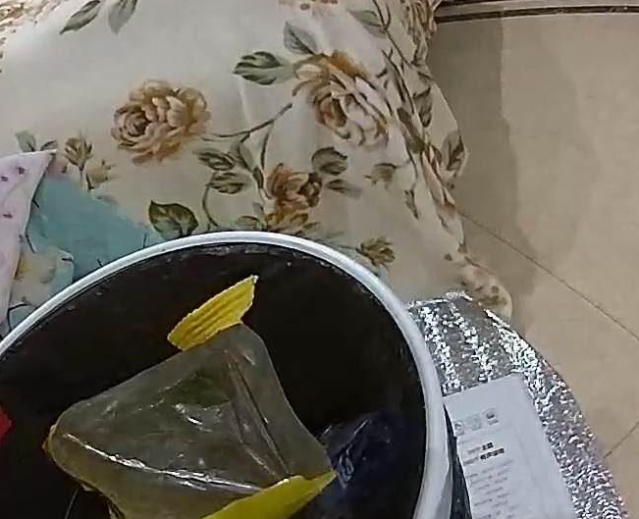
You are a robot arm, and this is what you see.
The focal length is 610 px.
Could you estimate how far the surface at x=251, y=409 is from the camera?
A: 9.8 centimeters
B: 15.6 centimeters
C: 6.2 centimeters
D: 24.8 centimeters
A
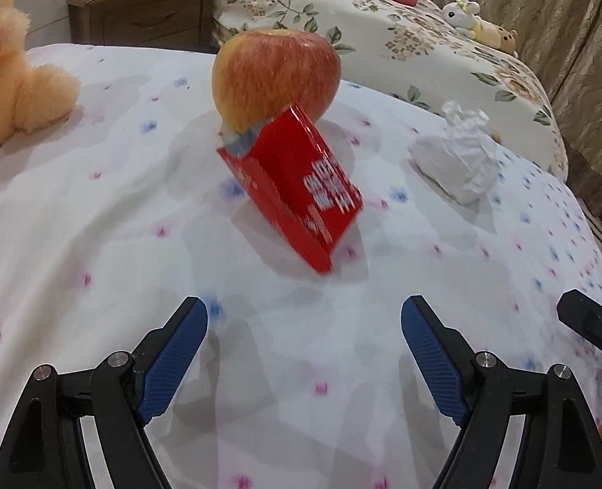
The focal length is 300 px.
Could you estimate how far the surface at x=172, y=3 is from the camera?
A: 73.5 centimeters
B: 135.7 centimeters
A
